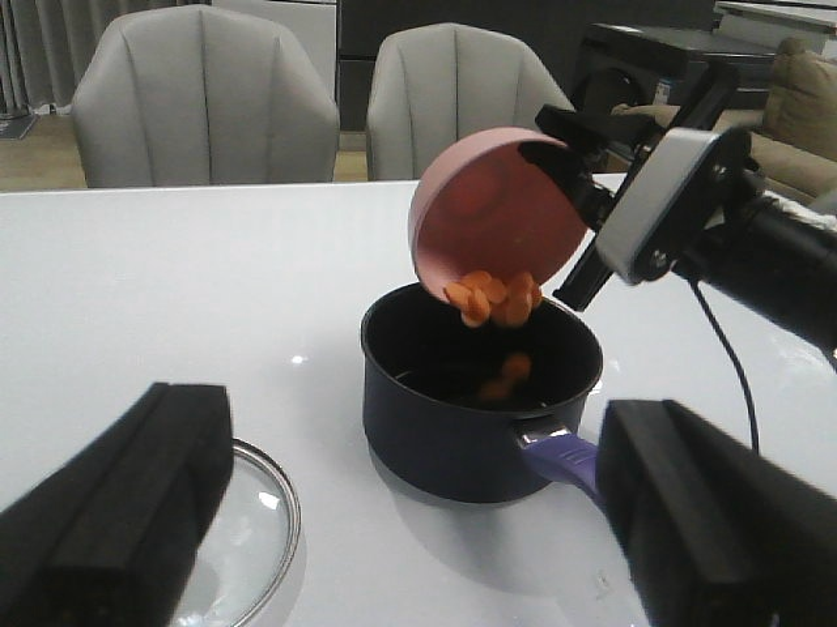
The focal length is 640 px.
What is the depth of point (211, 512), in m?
0.09
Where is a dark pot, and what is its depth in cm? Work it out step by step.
Location: (454, 444)
Edge pixels: (365, 382), (581, 410)
Size in the image = √((581 − 365)² + (410 − 382)²) = 218 px
Physical size ≈ 14.3 cm
Distance = focal length × physical size ÷ size in the image = 640 × 14.3 ÷ 218 = 42.0 cm
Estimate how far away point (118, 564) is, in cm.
6.2
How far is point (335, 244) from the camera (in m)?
0.77
